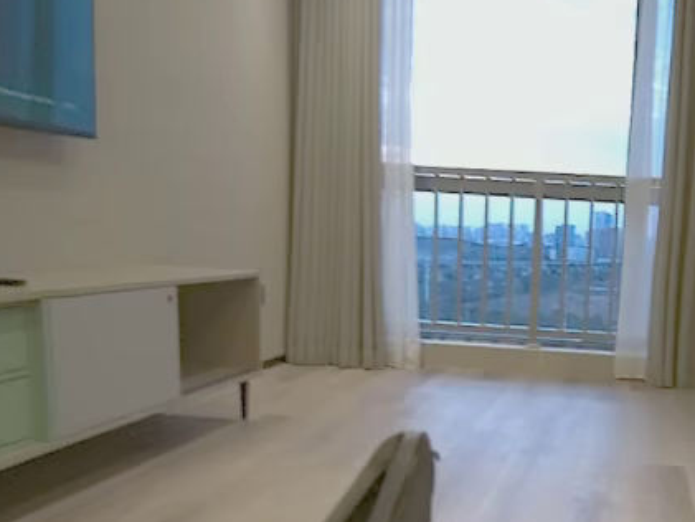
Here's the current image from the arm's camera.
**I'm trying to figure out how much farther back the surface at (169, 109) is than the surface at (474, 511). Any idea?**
1.13 m

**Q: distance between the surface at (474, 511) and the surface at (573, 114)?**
2.41 m

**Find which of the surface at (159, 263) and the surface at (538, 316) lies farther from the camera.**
The surface at (538, 316)

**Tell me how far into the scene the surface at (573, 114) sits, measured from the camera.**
3.83 m

